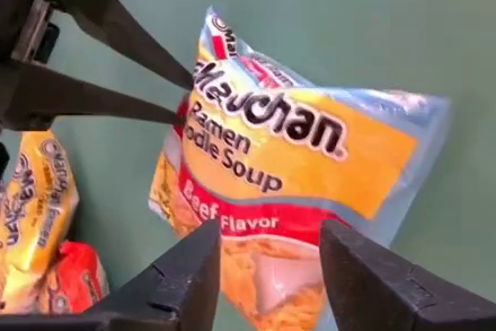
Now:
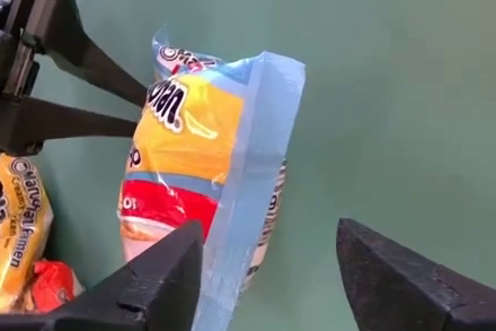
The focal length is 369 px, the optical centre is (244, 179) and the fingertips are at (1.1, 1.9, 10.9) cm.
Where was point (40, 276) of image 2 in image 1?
[65, 257]
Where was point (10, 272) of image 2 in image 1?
[37, 251]
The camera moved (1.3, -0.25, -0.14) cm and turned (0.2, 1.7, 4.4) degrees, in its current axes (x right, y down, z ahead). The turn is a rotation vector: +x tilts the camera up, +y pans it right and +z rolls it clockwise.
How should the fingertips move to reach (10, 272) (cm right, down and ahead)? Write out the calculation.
Same point in image 1: (37, 251)
Lens distortion: small
With the camera's turn undone = (37, 251) rotated by (-0.2, -1.7, -4.4) degrees = (29, 270)
Shift in x = 29 - 10 = 19 px
Pixels from centre = 29 - 244 = -215 px
Depth = (focal length * move right - pixels from centre * move ahead) / shift = (369 * 1.3 - (-215) * (-0.14)) / 19 = (479.7 - 30.1) / 19 = 449.6 / 19 = 23.7 cm
Right of the camera ≈ -15.2 cm
Down from the camera ≈ 6.1 cm
From the fingertips = (right, down, depth) - fingertips = (-15.2, 6.1, 23.7) - (1.1, 1.9, 10.9) = (-16.3, 4.2, 12.8) cm
Between the fingers? no
